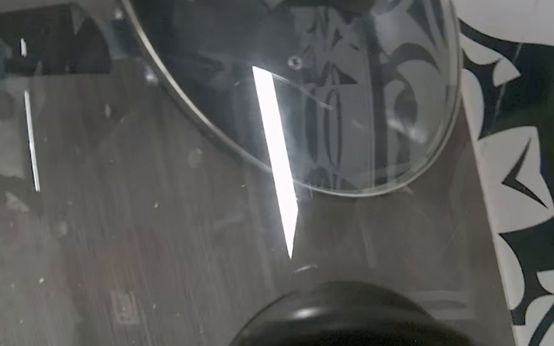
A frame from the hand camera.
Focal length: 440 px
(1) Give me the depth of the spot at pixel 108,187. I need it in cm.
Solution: 33.7 centimetres.
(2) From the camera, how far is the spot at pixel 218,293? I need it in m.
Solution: 0.347 metres.
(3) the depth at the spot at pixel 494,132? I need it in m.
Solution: 0.552 metres.
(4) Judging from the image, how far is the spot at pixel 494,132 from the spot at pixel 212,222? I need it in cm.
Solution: 39.8 centimetres.
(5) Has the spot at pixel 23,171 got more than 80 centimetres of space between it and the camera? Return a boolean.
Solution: False
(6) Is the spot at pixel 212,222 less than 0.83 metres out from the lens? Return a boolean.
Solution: True
